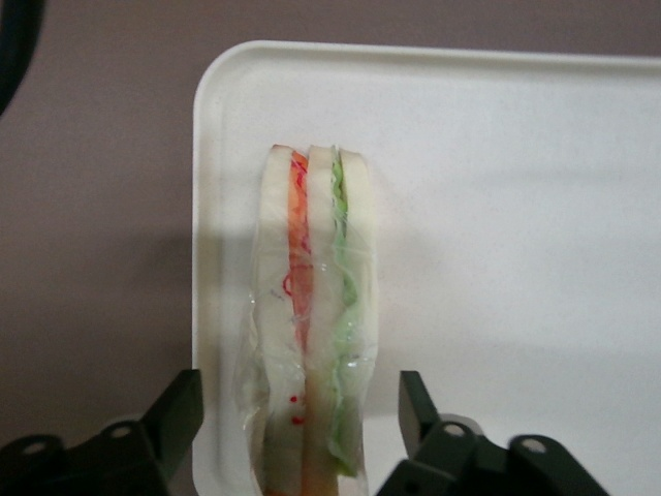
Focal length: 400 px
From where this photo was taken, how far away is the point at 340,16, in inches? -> 7.6 inches.
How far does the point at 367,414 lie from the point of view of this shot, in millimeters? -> 225 millimeters.
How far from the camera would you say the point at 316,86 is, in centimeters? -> 19.7 centimeters.
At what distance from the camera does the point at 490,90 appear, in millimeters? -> 191 millimeters.
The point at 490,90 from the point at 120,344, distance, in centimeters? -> 24.4 centimeters.
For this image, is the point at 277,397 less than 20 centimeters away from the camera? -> Yep.
